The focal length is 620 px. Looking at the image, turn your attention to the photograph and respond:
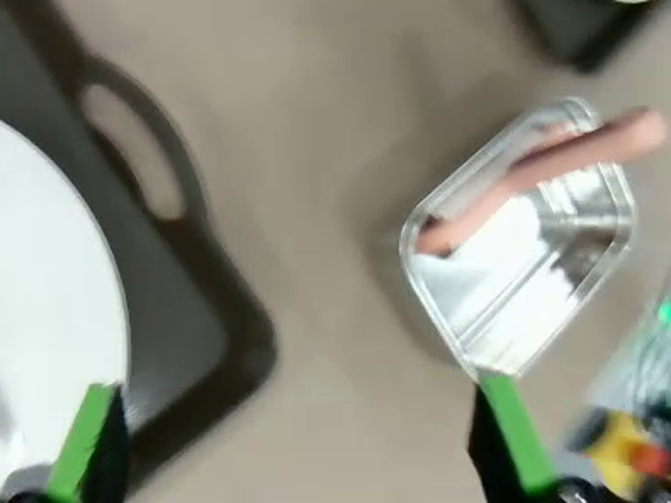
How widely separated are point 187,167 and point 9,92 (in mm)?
106

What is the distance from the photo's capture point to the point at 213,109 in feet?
1.122

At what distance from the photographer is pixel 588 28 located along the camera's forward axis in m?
0.480

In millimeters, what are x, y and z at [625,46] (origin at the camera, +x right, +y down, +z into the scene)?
(272, -185, 508)

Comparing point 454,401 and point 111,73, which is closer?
point 111,73

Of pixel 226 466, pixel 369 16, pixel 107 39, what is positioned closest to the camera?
pixel 107 39

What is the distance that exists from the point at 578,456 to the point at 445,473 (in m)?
0.337

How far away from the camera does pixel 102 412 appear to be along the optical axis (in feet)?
0.402

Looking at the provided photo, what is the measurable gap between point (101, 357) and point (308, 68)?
209 millimetres

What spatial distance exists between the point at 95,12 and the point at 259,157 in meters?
0.127

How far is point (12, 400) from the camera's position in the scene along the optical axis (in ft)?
0.924

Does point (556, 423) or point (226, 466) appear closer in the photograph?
point (226, 466)

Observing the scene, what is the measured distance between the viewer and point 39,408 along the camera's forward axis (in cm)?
28.7

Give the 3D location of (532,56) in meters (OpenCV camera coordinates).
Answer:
(0.156, -0.150, 0.451)

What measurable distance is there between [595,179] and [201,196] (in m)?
0.288

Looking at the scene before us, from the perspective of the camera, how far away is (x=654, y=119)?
0.262 metres

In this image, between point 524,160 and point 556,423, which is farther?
point 556,423

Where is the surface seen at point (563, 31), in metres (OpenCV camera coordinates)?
(0.191, -0.179, 0.465)

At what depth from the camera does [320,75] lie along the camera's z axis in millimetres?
371

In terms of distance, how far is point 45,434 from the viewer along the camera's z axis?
28.7 cm

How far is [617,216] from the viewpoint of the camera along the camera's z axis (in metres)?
0.425

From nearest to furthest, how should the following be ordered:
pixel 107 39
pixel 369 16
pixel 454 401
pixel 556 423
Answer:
pixel 107 39
pixel 369 16
pixel 454 401
pixel 556 423

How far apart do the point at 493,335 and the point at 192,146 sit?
239mm
